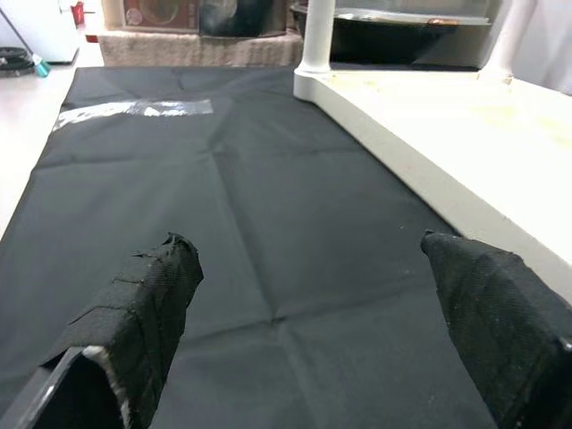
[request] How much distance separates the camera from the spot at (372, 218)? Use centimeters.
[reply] 25.9 centimeters.
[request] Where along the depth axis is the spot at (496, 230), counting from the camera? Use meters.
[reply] 0.224 meters.
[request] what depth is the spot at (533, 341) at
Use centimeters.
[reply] 6.2 centimeters.
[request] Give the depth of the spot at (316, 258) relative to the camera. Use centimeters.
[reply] 21.7 centimeters.
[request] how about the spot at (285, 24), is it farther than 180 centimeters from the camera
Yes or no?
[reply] No.
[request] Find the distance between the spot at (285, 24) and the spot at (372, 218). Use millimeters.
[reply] 904 millimeters.
